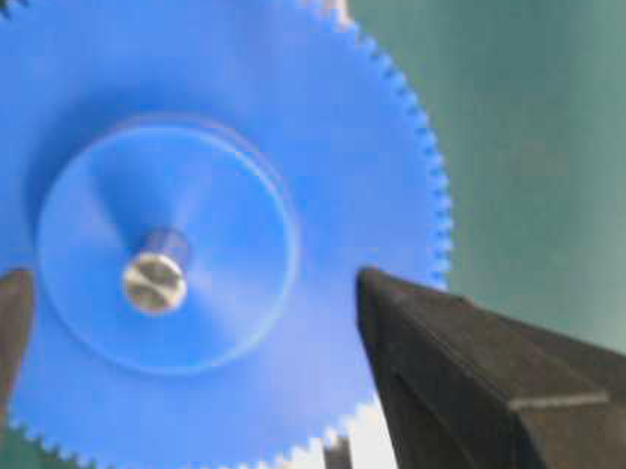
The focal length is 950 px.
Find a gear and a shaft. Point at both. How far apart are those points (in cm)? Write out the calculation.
Gear: pixel (251, 85), depth ≈ 20.2 cm
Shaft: pixel (157, 280), depth ≈ 18.8 cm
Offset in the image plane ≈ 4.5 cm
Depth offset = 20.2 − 18.8 = 1.4 cm
Total distance = √(offset in the image plane² + depth offset²) = √(4.5² + 1.4²) = 4.7 cm
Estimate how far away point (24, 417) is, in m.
0.229
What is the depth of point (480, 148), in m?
0.253
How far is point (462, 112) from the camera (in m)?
0.251
